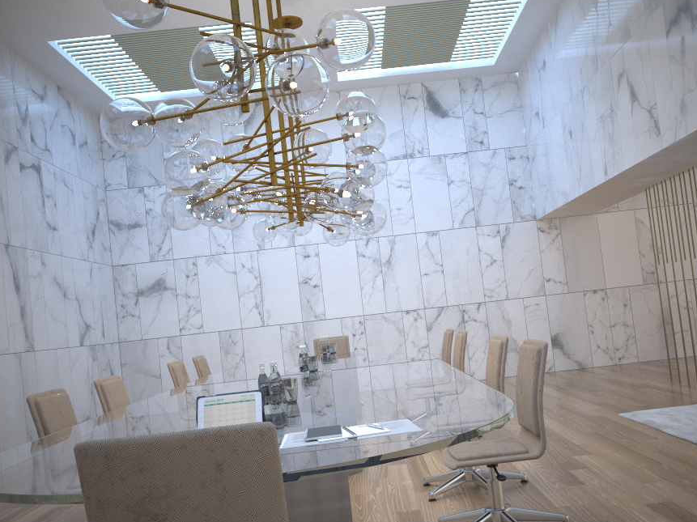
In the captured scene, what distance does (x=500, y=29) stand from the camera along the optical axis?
10.3 m

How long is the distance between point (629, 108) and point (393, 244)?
5016mm

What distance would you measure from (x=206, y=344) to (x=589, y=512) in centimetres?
859

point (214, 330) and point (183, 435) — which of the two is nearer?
point (183, 435)

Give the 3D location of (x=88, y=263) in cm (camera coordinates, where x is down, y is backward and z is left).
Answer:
(4, -1083, 388)

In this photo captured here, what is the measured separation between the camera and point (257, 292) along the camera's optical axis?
38.6 feet

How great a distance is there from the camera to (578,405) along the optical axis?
778cm

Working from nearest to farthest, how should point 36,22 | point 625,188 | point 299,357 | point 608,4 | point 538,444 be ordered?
point 538,444, point 299,357, point 608,4, point 36,22, point 625,188

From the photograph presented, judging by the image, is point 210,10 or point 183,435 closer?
point 183,435

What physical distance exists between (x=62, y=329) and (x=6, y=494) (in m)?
8.11

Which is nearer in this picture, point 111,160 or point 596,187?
point 596,187

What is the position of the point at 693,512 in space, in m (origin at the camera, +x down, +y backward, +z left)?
(1.34, -3.73, -1.83)

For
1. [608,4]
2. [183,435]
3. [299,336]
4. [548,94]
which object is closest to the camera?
[183,435]

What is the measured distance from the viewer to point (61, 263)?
986cm

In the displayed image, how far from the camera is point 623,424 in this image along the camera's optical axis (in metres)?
6.41

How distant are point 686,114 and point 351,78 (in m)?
6.22

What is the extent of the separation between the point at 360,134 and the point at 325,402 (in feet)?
5.86

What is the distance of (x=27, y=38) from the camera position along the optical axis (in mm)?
8807

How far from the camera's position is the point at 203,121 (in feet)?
39.4

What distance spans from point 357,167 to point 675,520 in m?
2.80

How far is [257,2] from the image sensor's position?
4838 mm

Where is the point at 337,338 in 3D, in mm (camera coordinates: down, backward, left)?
(1096, -10104, 148)

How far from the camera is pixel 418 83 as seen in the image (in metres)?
12.0
